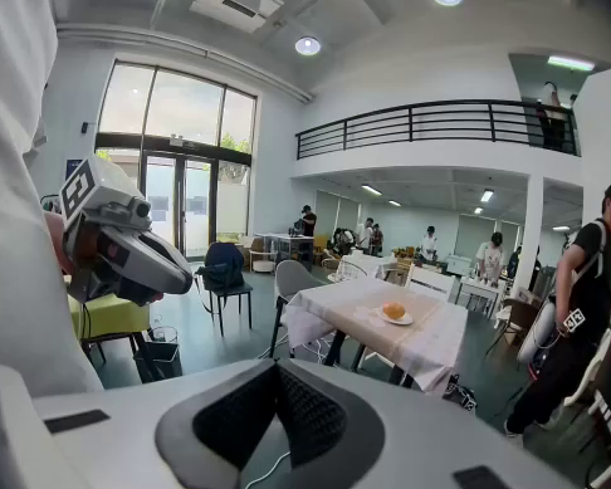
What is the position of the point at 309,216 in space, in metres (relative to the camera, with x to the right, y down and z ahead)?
(0.124, -0.751, 5.155)

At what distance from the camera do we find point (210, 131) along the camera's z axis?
3.759 meters

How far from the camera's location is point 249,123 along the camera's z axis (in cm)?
447.0

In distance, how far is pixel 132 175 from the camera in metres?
2.740

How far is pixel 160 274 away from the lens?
0.140 metres

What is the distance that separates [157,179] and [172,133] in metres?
1.022

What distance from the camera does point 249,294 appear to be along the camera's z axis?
173.7 cm

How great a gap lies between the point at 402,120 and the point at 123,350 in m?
5.500

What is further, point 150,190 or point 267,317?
point 150,190

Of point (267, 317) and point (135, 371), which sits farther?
point (267, 317)

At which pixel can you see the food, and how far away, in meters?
[394, 312], 0.701 meters

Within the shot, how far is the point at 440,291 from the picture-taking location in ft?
4.151

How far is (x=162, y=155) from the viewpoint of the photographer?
123.66 inches

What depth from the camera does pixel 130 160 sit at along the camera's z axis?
2662 mm

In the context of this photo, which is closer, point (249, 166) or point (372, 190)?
point (249, 166)

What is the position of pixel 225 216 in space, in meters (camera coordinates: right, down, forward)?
(-1.945, -0.714, 4.415)

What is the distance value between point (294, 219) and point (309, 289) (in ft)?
15.846

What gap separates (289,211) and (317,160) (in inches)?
63.53
